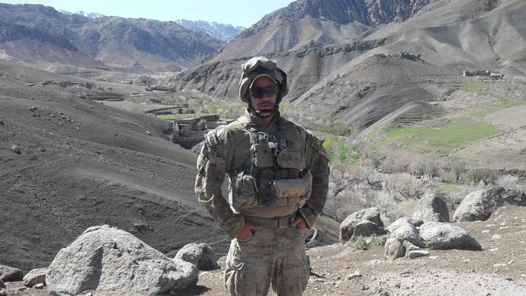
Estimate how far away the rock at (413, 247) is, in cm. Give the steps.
Edges: (405, 252), (421, 249)
Actual size ≈ 26.7 cm
Size in the image = √((421 − 405)² + (252 − 249)²) = 16 px
Focal length ≈ 490 px
Distance from the camera = focal length × actual size / size in the image = 490 × 26.7 / 16 = 817.7 cm
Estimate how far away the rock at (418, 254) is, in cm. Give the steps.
Edges: (406, 256), (428, 251)
Actual size ≈ 36.0 cm
Size in the image = √((428 − 406)² + (256 − 251)²) = 23 px
Distance from the camera = focal length × actual size / size in the image = 490 × 36.0 / 23 = 767.0 cm
